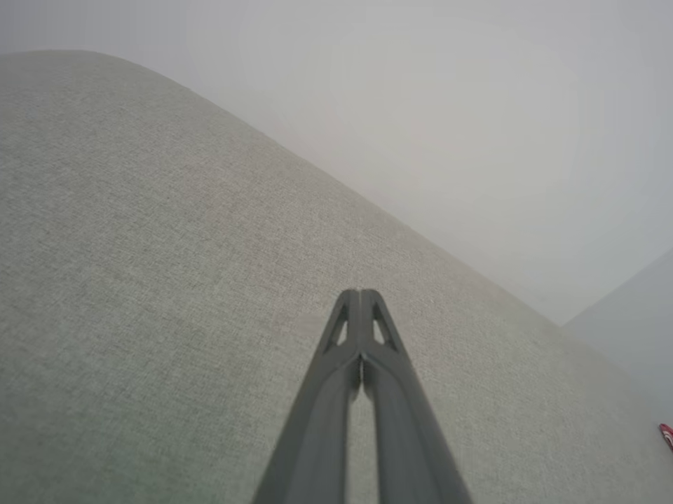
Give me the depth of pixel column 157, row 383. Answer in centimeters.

16.5

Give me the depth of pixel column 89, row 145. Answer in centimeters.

24.6

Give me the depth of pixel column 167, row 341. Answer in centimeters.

17.9

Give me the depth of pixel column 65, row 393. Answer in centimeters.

14.8

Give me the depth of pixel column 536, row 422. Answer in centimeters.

25.6

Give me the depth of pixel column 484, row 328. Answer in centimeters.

30.5

